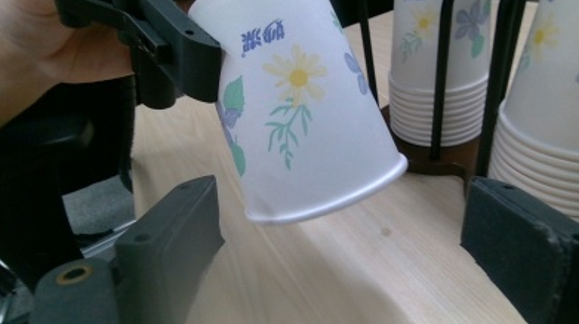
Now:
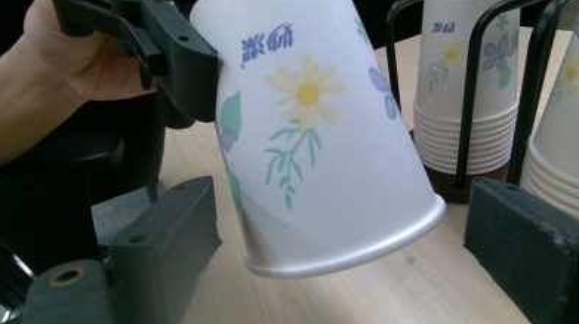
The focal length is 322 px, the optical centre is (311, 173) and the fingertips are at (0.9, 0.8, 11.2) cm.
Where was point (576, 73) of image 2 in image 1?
[544, 36]
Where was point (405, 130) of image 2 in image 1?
[374, 103]
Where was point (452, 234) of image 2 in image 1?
[428, 206]
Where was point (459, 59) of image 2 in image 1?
[432, 28]
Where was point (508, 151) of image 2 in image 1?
[481, 122]
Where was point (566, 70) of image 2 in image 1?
[534, 34]
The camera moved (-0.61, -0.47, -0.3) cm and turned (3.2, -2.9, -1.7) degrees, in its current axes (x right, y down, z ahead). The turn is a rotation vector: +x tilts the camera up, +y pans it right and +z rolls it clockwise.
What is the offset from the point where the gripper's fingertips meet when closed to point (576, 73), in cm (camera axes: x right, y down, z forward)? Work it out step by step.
In image 1: (544, 36)
Lens distortion: small
Without the rotation = (544, 36) rotated by (-3.2, 2.9, 1.7) degrees = (568, 59)
Parallax in y = 59 − 73 = -14 px
Pixels from centre = 59 − 173 = -114 px
Depth = (focal length × move down − pixels from centre × move ahead) ÷ parallax = (322 × (-0.47) − (-114) × (-0.3)) ÷ (-14) = (-151.34 − 34.2) ÷ (-14) = -185.54 ÷ (-14) = 13.3 cm
Right of the camera ≈ 11.1 cm
Down from the camera ≈ -4.2 cm
Offset = (right, down, depth) − fingertips = (11.1, -4.2, 13.3) − (0.9, 0.8, 11.2) = (10.2, -5.0, 2.1) cm
Between the fingers? no
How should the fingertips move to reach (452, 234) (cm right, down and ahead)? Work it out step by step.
In image 1: (428, 206)
Lens distortion: small
Without the rotation = (428, 206) rotated by (-3.2, 2.9, 1.7) degrees = (446, 229)
Parallax in x = 446 − 452 = -6 px, too small to triangulate
Depth ≈ 20.8 cm
Right of the camera = (x − centre x) × depth ÷ focal length = (452 − 311) × 20.8 ÷ 322 = 9.1 cm
Down from the camera = (y − centre y) × depth ÷ focal length = (234 − 173) × 20.8 ÷ 322 = 3.9 cm
Offset = (right, down, depth) − fingertips = (9.1, 3.9, 20.8) − (0.9, 0.8, 11.2) = (8.2, 3.1, 9.6) cm
Between the fingers? no
